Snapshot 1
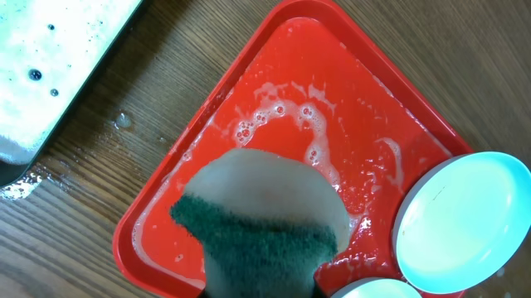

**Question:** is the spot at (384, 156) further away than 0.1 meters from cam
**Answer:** Yes.

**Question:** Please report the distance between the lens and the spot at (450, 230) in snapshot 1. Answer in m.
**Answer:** About 0.331 meters.

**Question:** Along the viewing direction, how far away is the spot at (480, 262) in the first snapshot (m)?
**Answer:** Looks like 0.340 meters.

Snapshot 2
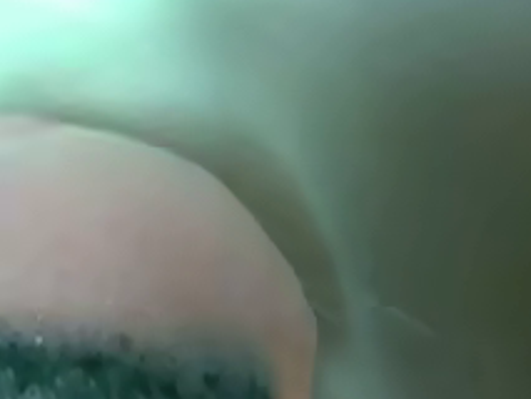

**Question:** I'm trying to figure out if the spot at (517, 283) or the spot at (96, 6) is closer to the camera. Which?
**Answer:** The spot at (96, 6) is closer to the camera.

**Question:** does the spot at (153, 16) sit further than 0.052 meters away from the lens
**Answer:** Yes.

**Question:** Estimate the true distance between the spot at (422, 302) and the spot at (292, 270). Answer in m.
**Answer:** It's about 0.016 meters.

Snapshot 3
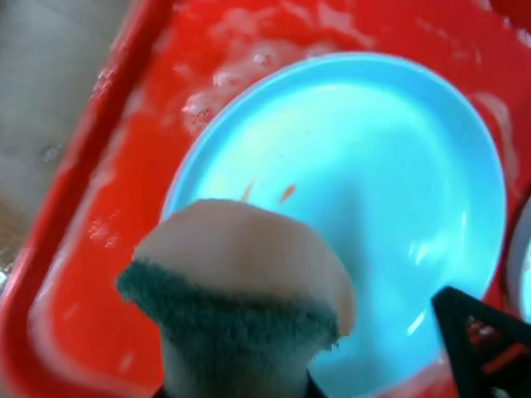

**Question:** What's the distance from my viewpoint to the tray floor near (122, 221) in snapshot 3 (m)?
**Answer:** 0.168 meters, roughly.

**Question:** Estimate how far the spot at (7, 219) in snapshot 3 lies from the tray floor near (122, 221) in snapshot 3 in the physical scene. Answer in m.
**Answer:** About 0.051 meters.

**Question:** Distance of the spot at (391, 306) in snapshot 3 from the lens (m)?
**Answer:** Roughly 0.221 meters from the viewpoint.

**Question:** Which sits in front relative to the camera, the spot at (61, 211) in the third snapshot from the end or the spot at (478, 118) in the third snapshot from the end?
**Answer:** The spot at (61, 211) in the third snapshot from the end is in front.

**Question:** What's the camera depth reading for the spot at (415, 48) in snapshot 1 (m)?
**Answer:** Somewhere near 0.276 meters.

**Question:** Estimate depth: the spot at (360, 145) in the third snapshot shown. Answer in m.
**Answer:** 0.191 meters, roughly.

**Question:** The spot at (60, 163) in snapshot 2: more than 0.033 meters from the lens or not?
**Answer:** Yes.

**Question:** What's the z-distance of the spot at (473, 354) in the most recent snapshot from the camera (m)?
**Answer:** Close to 0.188 meters.

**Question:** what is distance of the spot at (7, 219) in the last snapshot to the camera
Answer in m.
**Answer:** The camera is 0.158 meters from the spot at (7, 219) in the last snapshot.

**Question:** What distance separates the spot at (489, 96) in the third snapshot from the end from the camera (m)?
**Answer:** It's roughly 0.313 meters from the lens.

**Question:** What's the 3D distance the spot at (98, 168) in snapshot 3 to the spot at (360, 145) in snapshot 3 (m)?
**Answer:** Straight line: 0.131 meters.

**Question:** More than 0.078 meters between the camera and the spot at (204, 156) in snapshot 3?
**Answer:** Yes.

